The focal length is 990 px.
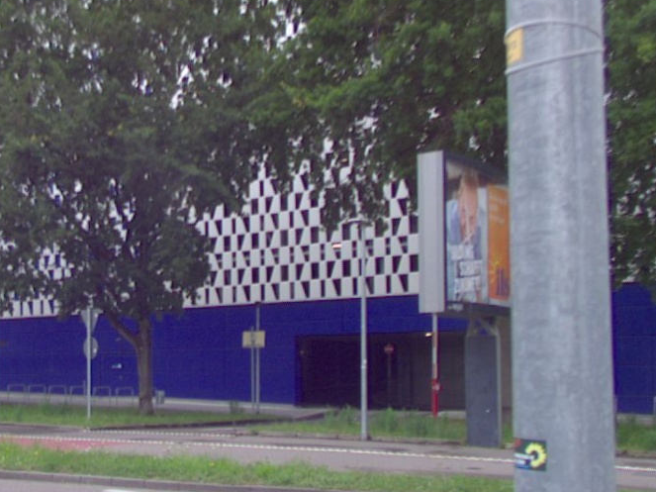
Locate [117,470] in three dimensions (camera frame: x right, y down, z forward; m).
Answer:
(-2.97, 3.14, 13.86)

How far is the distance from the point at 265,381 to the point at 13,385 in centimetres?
1495

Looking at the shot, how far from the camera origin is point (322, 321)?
43.4 meters

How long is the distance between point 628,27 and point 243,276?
5330 centimetres

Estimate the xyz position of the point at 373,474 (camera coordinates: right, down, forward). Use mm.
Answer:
(644, 3242, 14763)

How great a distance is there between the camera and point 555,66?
6.94ft

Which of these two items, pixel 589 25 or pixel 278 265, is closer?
pixel 589 25

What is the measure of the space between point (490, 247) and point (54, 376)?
33485 millimetres

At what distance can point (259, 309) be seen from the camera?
147 ft

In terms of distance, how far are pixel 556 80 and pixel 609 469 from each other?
15.5m

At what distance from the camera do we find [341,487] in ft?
43.4

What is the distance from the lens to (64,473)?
13.9 metres

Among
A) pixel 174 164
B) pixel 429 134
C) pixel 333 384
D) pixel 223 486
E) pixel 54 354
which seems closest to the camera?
pixel 223 486

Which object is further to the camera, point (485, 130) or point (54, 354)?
point (54, 354)

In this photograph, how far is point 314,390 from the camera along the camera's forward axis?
190 ft

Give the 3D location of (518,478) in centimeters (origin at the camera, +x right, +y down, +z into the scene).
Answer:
(262, 322, 1483)

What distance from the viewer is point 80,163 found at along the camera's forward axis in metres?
28.8

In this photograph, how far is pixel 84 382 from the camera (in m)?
48.2

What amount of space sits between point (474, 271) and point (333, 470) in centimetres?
620

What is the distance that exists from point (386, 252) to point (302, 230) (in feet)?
12.5

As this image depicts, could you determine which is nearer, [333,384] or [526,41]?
[526,41]

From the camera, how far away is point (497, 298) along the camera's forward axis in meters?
20.8

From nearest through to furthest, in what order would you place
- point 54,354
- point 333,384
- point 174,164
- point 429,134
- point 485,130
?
point 485,130, point 174,164, point 429,134, point 54,354, point 333,384
